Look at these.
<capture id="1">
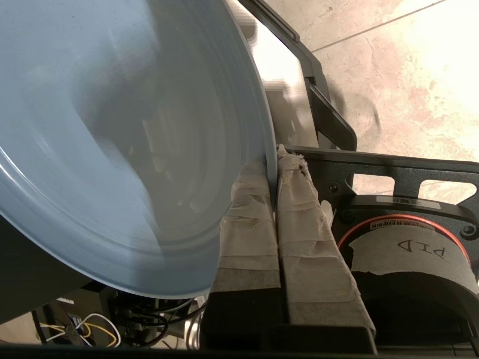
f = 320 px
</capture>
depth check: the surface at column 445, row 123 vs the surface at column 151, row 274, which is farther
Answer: the surface at column 445, row 123
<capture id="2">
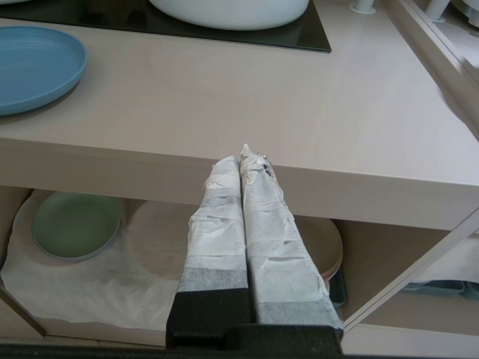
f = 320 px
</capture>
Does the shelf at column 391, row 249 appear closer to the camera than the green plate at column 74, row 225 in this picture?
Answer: yes
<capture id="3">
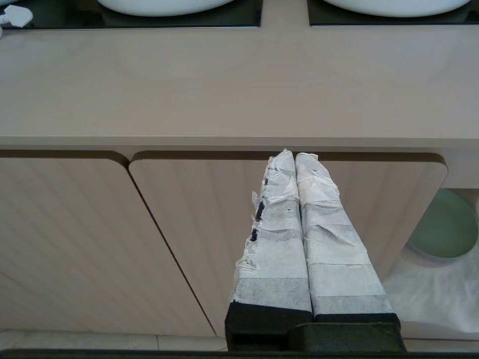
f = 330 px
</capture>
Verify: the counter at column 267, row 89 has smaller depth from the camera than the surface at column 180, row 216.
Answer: yes
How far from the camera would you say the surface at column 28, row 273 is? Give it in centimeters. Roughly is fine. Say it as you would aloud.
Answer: seventy-six centimetres
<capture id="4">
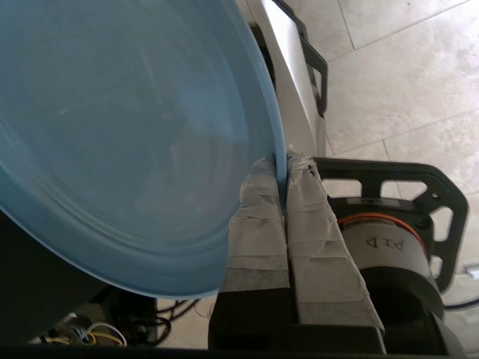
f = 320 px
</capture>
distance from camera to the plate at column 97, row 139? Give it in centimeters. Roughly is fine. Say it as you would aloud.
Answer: twenty centimetres
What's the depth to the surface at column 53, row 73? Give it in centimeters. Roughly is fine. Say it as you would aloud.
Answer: eighteen centimetres
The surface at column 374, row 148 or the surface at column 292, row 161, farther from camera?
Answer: the surface at column 374, row 148
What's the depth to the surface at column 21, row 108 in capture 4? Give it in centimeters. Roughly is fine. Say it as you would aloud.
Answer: nineteen centimetres
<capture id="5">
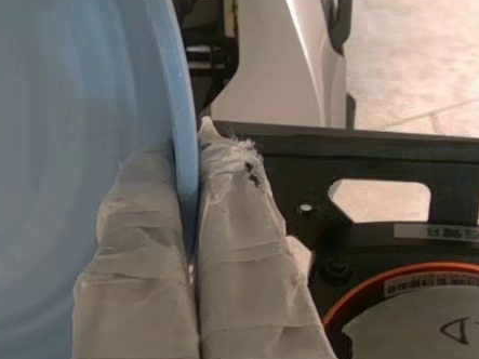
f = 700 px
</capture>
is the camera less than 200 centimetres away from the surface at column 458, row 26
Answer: yes
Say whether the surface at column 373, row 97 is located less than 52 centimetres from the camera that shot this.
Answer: no
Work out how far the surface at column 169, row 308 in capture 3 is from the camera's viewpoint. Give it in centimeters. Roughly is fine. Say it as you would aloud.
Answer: eighty-five centimetres
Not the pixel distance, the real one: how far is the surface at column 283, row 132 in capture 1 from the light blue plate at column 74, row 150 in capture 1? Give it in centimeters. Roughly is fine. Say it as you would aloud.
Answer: thirty-one centimetres
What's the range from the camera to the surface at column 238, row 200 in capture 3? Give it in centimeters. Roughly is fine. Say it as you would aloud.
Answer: forty-six centimetres
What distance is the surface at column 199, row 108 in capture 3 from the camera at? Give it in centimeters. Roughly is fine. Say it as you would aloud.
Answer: forty-two centimetres
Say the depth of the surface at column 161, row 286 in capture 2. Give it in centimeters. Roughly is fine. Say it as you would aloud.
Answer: sixty-eight centimetres
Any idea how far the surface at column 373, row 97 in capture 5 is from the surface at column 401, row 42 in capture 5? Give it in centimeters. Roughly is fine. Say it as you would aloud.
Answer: ten centimetres
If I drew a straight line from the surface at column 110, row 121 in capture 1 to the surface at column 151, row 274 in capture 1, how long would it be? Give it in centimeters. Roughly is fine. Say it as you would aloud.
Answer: nine centimetres
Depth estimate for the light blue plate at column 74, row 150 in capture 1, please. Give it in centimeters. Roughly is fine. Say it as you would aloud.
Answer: twenty centimetres
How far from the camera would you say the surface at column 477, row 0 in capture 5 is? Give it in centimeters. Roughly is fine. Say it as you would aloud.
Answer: one hundred eight centimetres
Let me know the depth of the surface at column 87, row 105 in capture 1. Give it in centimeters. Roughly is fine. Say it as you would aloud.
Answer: eighteen centimetres
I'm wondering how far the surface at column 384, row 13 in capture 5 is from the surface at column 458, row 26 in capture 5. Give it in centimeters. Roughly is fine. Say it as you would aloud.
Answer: eleven centimetres
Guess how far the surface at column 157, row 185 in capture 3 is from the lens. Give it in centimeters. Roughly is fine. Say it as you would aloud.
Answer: forty-five centimetres
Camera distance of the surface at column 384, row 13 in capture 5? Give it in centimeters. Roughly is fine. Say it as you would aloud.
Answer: one hundred ten centimetres
